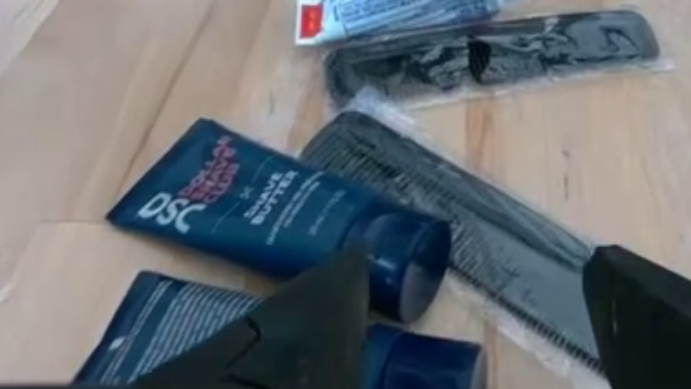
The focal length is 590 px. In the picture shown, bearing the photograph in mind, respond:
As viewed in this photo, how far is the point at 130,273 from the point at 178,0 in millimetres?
131

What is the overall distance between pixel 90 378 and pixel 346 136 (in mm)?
100

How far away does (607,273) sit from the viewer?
0.092 m

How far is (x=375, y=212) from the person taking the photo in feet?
0.505

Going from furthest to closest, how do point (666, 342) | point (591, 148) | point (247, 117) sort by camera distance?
point (247, 117)
point (591, 148)
point (666, 342)

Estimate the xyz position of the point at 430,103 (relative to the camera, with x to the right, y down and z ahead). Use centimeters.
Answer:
(3.0, -3.2, 20.6)

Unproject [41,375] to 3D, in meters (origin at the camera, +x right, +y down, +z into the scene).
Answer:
(-0.077, 0.046, 0.165)

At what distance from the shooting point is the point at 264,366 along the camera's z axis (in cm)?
6.5

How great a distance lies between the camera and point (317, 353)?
74 mm

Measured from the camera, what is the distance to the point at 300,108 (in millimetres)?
212

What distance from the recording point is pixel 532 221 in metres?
0.172

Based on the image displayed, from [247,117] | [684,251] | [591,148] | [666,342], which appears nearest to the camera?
[666,342]

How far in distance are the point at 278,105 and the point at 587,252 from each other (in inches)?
4.55

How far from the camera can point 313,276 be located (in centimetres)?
9.1

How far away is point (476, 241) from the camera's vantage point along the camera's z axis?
0.560ft

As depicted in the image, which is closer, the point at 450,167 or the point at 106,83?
the point at 450,167

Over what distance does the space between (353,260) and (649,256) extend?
105 millimetres

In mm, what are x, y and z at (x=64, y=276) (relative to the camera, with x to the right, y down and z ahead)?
(-80, 23, 182)

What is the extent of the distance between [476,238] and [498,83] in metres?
0.066

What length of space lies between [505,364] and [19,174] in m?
0.166

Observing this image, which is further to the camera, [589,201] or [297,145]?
[297,145]

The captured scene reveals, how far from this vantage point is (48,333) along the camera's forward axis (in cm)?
17.2

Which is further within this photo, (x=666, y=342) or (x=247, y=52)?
(x=247, y=52)
